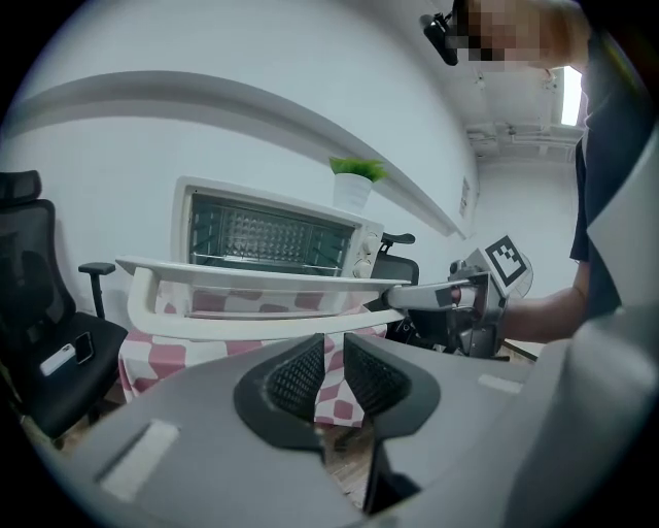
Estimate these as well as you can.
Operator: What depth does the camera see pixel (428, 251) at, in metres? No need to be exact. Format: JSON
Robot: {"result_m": 1.70}
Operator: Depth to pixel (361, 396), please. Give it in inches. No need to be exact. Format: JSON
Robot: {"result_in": 3}
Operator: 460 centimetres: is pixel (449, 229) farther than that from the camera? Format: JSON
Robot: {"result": false}
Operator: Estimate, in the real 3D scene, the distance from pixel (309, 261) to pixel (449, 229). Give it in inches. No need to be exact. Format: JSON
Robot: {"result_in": 92}
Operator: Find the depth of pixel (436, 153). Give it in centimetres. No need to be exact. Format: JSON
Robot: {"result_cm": 112}
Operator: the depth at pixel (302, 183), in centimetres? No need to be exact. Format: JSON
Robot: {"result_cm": 76}
